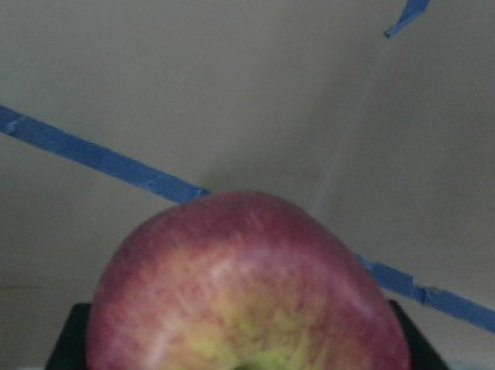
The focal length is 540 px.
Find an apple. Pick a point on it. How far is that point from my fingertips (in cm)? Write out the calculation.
Where the fingertips would meet: at (232, 321), depth ≈ 16.0 cm
Apple: at (229, 300), depth ≈ 12.3 cm
Forward = object depth − fingertip depth = 12.3 − 16.0 = -3.7 cm
Right of the fingertips ≈ -0.3 cm
Down from the fingertips ≈ -1.8 cm
Distance = √(forward² + right² + down²) = √((-3.7)² + (-0.3)² + (-1.8)²) = 4.1 cm
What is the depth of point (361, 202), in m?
0.24
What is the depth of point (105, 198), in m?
0.23
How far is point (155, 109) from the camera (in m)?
0.23
